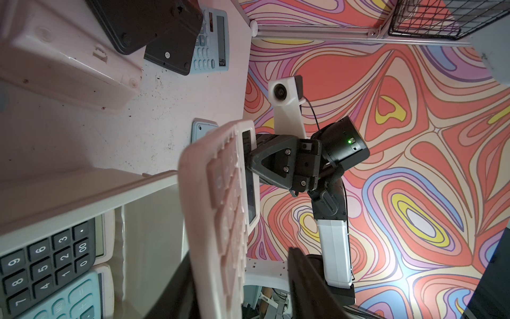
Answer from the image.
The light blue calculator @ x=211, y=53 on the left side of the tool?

Yes

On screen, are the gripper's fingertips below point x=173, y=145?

Yes

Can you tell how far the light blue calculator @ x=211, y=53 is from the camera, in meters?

0.420 m

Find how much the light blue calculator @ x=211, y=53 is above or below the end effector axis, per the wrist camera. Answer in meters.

Up: 0.101 m

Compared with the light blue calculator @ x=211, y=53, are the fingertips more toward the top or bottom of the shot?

Bottom

